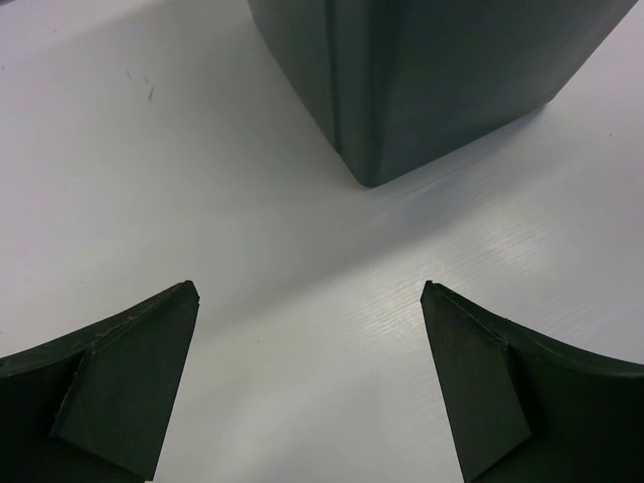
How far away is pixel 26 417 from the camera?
2.52 inches

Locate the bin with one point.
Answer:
(433, 70)

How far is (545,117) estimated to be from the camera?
1.176 feet

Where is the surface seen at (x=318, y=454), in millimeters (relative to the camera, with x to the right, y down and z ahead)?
(-5, 149, 275)

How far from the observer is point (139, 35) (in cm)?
42.0

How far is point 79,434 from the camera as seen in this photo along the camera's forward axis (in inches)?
3.07

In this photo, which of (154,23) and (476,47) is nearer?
(476,47)

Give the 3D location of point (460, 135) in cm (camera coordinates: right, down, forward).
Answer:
(11.0, -8.7, 32.0)

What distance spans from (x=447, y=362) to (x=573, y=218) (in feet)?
0.872

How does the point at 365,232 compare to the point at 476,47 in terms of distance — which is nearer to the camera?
the point at 476,47

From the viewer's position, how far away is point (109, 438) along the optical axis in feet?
0.291

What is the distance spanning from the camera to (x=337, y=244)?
32.7 cm

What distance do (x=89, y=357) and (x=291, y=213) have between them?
0.262 m

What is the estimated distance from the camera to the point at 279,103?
0.379 metres

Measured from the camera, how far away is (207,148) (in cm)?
36.5

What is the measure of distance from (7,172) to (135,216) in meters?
0.142

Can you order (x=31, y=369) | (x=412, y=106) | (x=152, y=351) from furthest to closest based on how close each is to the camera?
(x=412, y=106)
(x=152, y=351)
(x=31, y=369)

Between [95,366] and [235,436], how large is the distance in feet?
0.751
